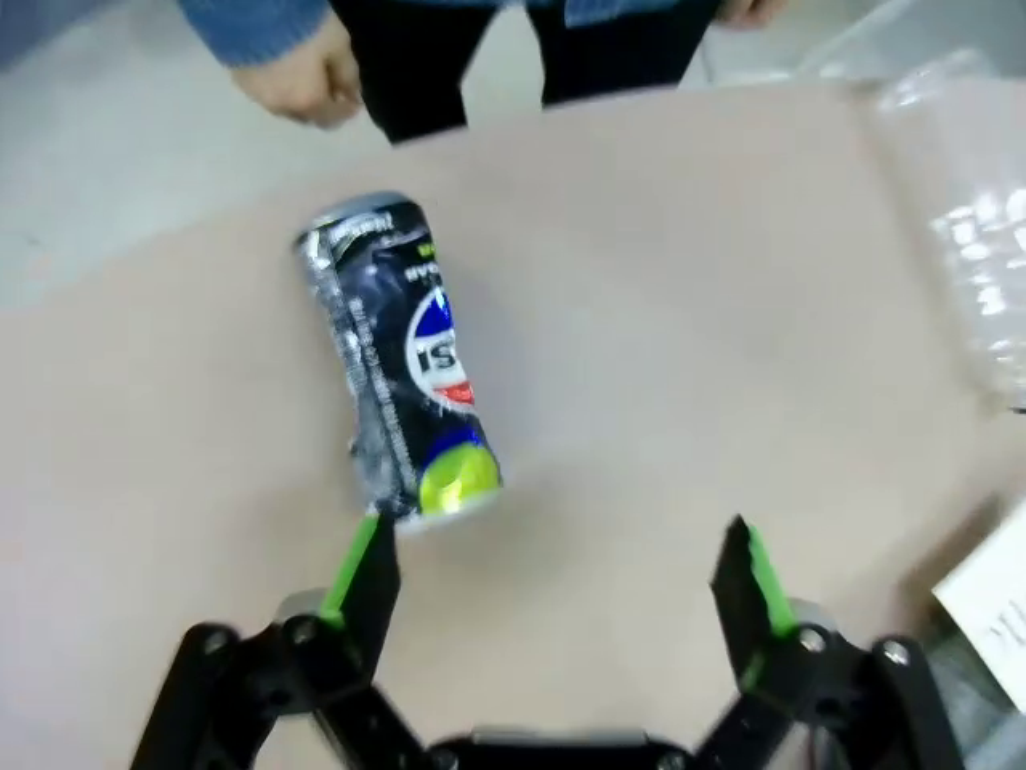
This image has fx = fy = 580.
Q1. Would you say the can is wider than 1.8 cm?
a. No
b. Yes
A1. b

Q2. Estimate the physical length of the can from the picture.
a. 2.5 cm
b. 5.3 cm
c. 11.3 cm
d. 24.3 cm
A2. c

Q3. The can is how far from the camera?
a. 19.0 cm
b. 38.4 cm
A3. a

